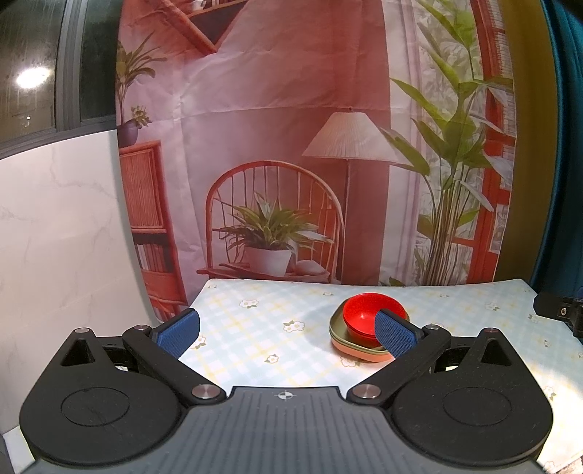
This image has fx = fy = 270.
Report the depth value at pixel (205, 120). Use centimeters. 69.8 cm.
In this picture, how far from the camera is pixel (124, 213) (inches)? 38.9 in.
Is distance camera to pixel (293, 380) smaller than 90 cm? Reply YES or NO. YES.
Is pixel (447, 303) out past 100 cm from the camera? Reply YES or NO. NO.
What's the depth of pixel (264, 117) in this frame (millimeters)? 666 mm.
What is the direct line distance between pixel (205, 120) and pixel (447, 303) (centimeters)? 82.3 cm.
